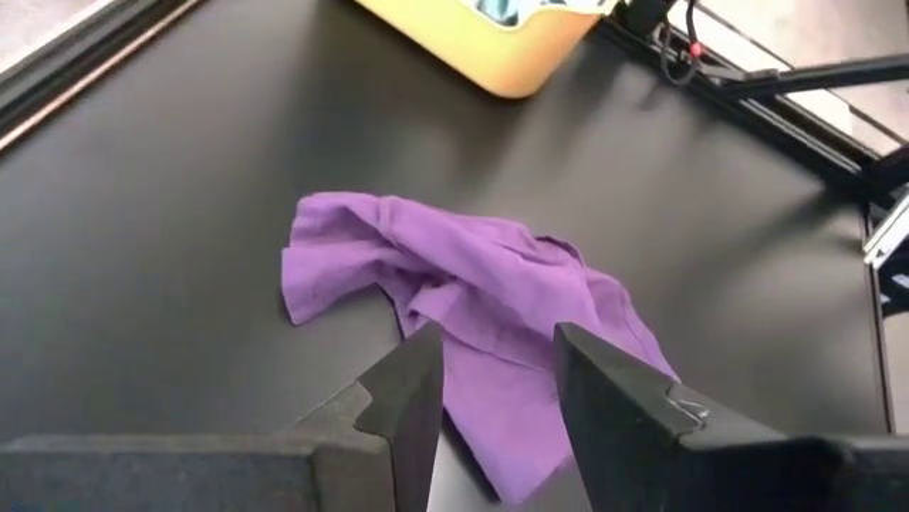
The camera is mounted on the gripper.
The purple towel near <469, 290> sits 209 mm from the gripper's fingertips.
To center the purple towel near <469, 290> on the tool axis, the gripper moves 3 mm to the left and 73 mm down.
